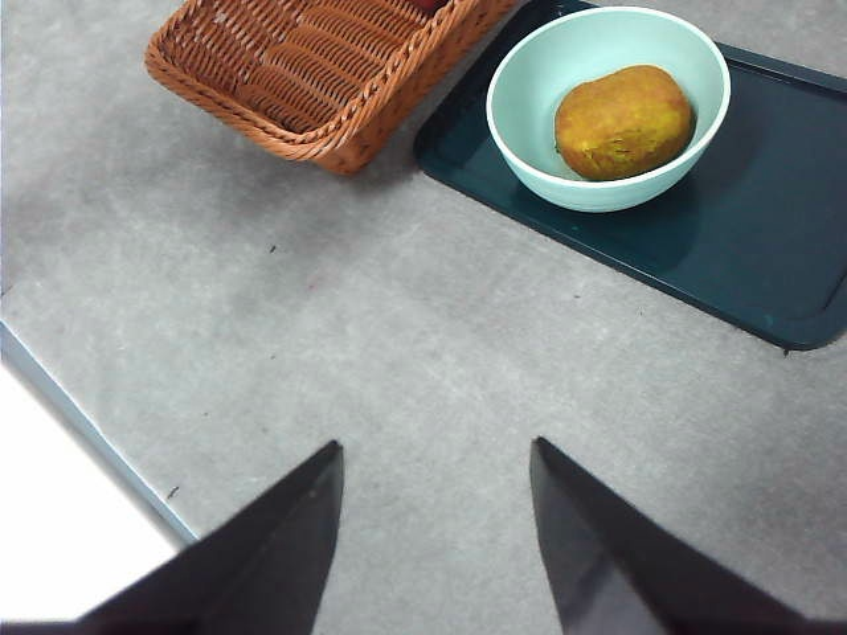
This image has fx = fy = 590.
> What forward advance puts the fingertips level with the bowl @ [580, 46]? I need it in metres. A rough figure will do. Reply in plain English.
Looks like 0.27 m.
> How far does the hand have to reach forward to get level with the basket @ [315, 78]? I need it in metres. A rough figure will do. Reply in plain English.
0.36 m in the pointing direction.
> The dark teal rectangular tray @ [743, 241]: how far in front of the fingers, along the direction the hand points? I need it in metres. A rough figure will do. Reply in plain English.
0.20 m along the approach axis.
